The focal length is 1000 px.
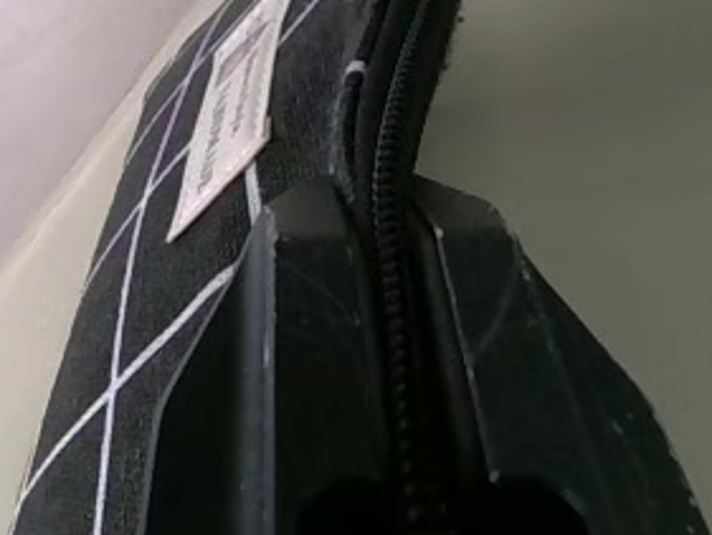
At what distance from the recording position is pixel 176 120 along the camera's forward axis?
176 mm

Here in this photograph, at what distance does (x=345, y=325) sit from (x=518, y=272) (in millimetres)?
15

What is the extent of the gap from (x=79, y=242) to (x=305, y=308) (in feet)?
0.579

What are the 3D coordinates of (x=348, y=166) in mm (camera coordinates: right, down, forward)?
(-1, -10, 96)

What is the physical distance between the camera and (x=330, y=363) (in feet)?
0.219

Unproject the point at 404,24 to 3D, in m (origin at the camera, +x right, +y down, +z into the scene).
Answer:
(0.005, -0.028, 0.113)

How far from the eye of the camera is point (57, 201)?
0.251 meters

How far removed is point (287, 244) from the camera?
0.246ft

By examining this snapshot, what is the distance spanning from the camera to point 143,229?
0.515 ft

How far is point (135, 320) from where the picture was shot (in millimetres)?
136

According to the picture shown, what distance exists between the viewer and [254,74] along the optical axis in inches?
5.58

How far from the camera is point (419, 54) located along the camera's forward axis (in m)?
0.109

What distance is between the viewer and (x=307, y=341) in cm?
6.8

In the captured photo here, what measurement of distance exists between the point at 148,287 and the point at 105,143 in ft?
0.444

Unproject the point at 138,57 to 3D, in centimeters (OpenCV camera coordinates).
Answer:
(-6.6, -6.3, 29.4)
